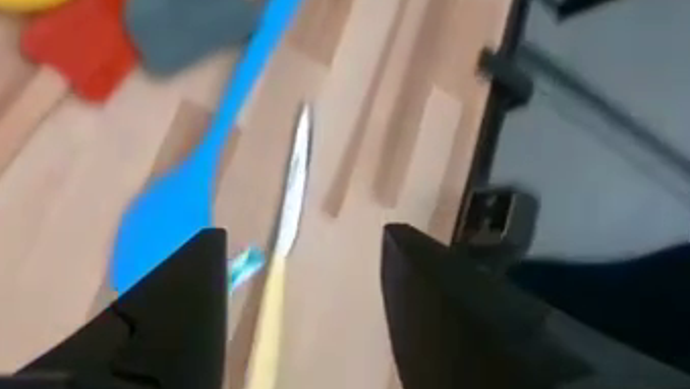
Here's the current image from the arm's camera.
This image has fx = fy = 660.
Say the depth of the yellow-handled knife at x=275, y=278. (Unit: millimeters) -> ~435 mm
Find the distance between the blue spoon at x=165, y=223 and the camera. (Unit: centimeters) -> ~39.8 cm
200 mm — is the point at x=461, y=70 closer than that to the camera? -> nope
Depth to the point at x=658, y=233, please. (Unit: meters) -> ~2.169 m
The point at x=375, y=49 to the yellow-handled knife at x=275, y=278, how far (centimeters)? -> ~19.4 cm
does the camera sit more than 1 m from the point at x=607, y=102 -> yep
